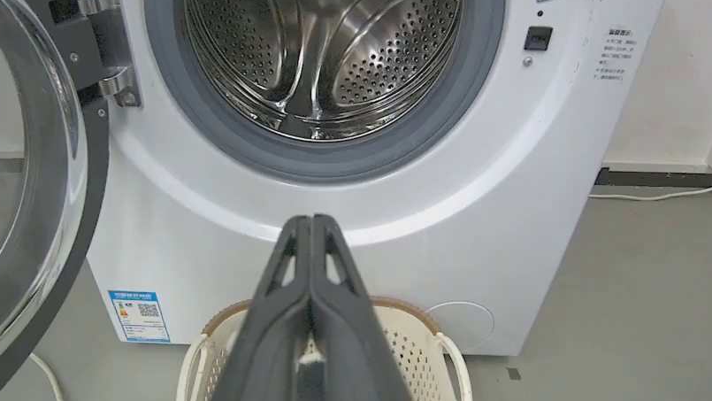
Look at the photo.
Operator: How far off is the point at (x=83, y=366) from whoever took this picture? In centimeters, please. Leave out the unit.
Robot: 62.7
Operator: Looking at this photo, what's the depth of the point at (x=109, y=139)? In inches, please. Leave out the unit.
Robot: 17.7
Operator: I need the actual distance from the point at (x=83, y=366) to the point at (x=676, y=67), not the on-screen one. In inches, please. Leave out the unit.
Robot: 50.9
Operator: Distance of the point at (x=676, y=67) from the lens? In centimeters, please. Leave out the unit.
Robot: 97.1
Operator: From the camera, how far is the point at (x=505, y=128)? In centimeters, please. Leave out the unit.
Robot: 46.9
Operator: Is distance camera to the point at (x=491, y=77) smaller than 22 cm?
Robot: no
